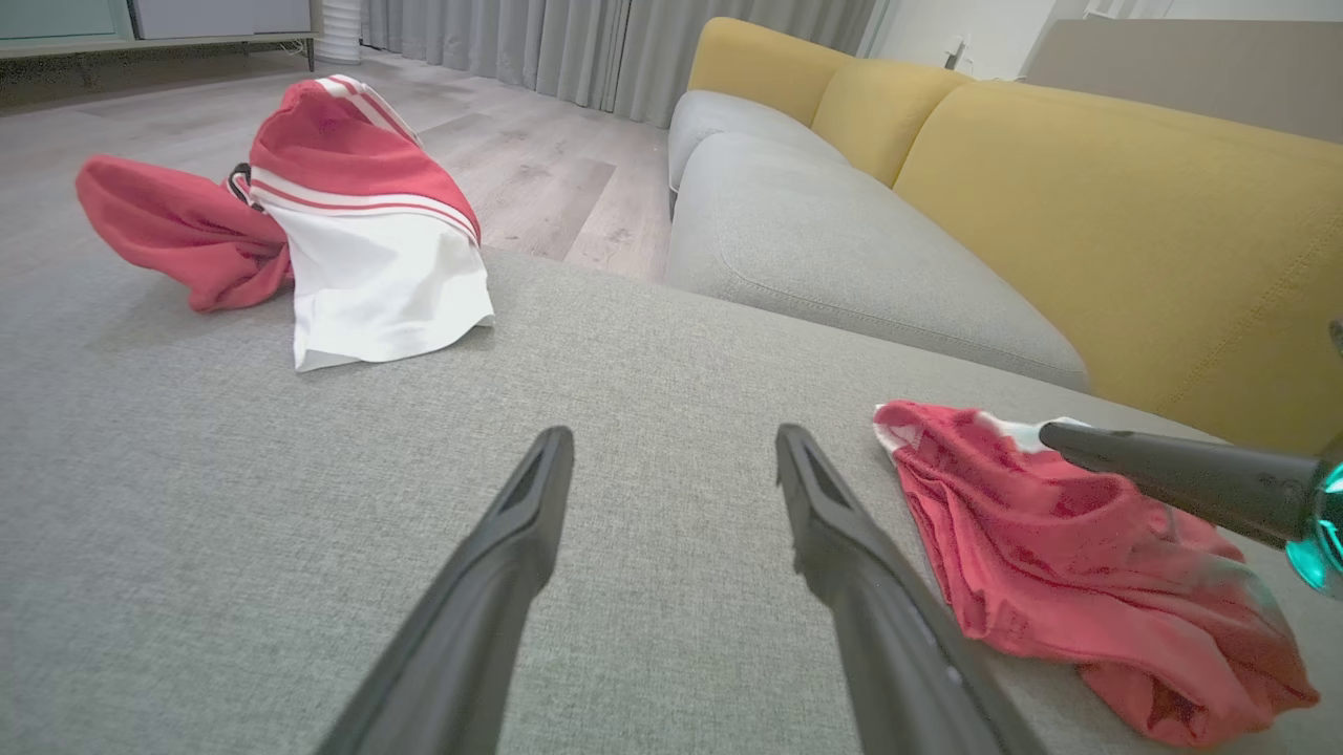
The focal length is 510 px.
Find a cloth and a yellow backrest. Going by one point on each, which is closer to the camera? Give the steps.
Cloth: at (1093, 580), depth ≈ 20.4 cm
Yellow backrest: at (1149, 213), depth ≈ 70.1 cm
Depths: 20.4 < 70.1
Closer to the camera: cloth
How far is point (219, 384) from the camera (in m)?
0.218
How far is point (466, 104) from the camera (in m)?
2.502
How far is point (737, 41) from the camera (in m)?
2.448
